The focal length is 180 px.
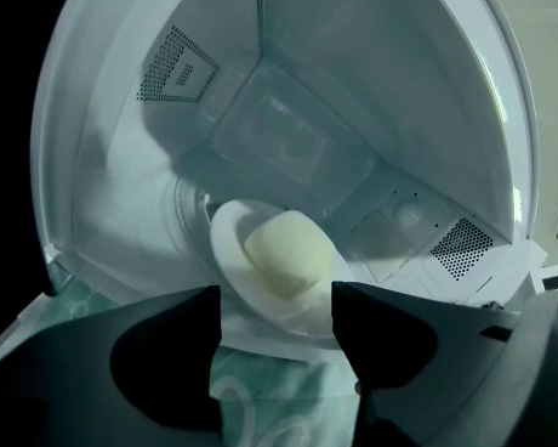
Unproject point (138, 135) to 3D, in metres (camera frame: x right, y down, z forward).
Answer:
(-0.105, -0.063, 0.106)

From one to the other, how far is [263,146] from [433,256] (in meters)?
0.28

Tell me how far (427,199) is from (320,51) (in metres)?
0.22

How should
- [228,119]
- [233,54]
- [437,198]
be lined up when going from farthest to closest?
[228,119], [437,198], [233,54]

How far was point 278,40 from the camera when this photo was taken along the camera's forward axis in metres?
0.15

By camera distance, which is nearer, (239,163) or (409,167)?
(409,167)

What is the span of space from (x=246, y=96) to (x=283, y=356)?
311 millimetres

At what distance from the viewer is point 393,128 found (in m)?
0.18

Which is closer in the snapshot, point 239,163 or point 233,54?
point 233,54

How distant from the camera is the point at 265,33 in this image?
14.0cm

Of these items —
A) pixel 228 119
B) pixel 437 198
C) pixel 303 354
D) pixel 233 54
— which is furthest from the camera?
pixel 228 119

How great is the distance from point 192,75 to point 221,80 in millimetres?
76

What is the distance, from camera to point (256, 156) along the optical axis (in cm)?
28.9

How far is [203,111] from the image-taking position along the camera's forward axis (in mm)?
205

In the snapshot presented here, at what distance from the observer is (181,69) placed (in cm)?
10.6

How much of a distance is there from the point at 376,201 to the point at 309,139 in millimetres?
152

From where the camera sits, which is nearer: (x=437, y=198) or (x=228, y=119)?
(x=437, y=198)

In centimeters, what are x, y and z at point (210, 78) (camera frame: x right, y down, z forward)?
(-8.0, -16.8, 16.7)

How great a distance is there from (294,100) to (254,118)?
0.07 metres

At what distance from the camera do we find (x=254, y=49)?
0.17 metres

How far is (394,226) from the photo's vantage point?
0.24 m

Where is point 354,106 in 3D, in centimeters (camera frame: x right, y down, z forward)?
(10.3, -15.3, 20.5)

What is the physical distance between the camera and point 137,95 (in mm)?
82
